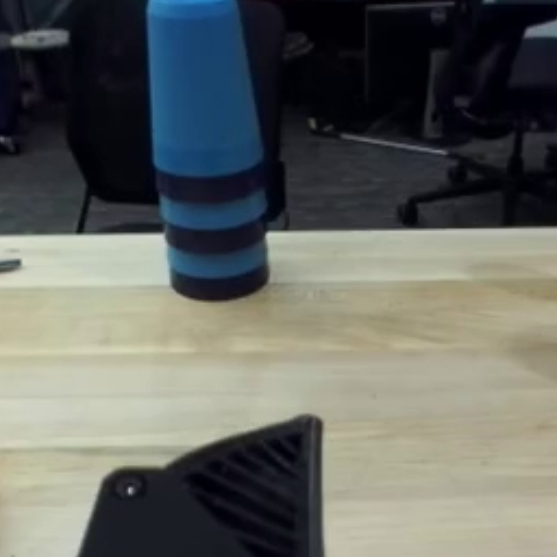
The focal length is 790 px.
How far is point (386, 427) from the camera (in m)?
0.46
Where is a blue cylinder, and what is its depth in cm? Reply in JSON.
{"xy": [209, 153], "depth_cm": 52.6}
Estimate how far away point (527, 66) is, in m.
2.15
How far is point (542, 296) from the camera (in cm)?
58.2
